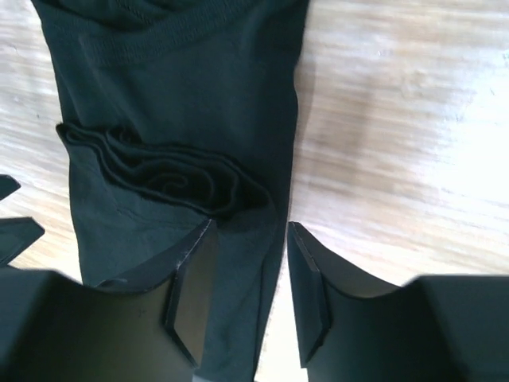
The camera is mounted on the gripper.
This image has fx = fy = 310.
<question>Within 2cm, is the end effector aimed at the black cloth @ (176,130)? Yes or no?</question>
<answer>No.</answer>
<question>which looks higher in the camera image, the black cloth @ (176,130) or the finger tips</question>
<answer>The black cloth @ (176,130).</answer>
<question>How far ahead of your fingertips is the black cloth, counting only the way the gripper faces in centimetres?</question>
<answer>4.9</answer>
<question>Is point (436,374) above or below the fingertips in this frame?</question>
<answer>Below.</answer>
